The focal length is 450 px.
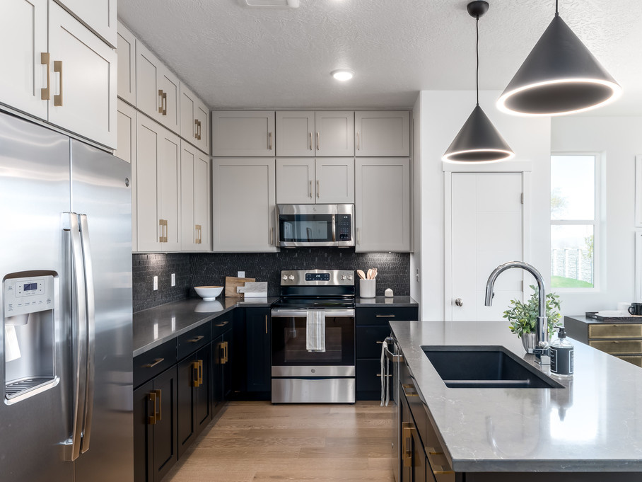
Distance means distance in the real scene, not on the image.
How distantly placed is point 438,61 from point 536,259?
1760 mm

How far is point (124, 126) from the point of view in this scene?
2.53m

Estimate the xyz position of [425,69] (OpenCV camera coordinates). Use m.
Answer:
(0.77, -1.25, 3.23)

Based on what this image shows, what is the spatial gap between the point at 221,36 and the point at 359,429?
285cm

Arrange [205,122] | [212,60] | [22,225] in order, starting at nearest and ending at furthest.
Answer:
[22,225], [212,60], [205,122]

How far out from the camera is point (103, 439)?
1.62 m

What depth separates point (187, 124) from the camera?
359 centimetres

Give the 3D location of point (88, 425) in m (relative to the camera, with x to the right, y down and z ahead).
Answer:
(-0.76, 0.60, 1.47)

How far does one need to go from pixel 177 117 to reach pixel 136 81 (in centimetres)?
70

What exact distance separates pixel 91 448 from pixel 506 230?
3.20m

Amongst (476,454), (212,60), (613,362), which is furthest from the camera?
(212,60)

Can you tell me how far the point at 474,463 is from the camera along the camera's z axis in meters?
0.95

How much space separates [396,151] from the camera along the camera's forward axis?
13.6ft

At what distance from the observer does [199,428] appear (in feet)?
9.87

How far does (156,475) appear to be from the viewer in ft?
7.67

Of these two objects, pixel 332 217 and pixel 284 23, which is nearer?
pixel 284 23

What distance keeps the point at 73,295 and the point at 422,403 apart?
1158mm

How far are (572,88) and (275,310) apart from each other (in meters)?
2.85

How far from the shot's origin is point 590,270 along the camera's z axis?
14.2 ft

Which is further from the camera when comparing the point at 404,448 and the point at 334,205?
the point at 334,205

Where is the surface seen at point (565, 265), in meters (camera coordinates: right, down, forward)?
(2.43, 0.24, 4.34)

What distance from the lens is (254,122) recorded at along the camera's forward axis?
4.19 m
